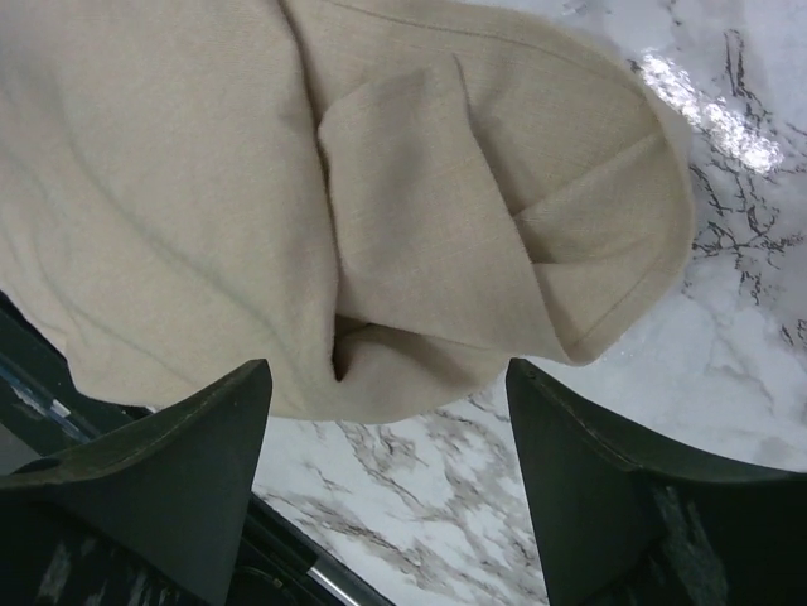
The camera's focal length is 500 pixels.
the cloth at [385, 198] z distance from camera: 19.2 cm
